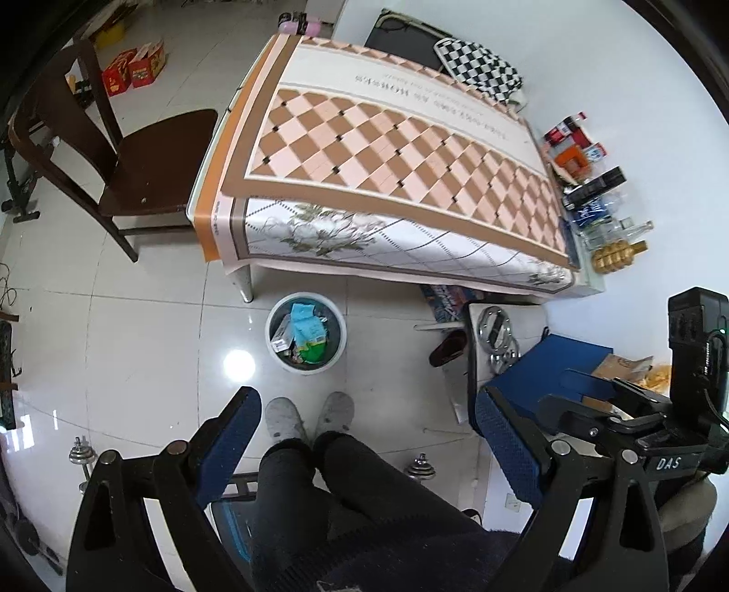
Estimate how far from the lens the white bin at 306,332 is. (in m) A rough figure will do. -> 0.86 meters
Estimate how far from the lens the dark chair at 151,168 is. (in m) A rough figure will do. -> 0.59 meters
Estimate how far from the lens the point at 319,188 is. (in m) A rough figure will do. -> 0.41 meters
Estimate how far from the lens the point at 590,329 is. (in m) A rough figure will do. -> 0.77 meters
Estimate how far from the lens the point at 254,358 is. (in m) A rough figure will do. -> 1.01 meters
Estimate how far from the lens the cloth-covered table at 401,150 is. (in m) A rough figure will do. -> 0.49 meters
